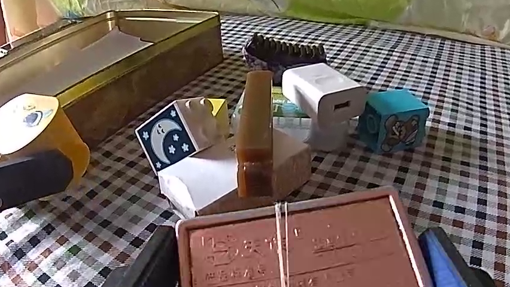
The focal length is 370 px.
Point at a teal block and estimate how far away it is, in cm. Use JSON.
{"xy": [391, 121], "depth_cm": 23.4}
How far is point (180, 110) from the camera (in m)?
0.195
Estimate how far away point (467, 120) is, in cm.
28.3
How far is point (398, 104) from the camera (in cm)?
24.0
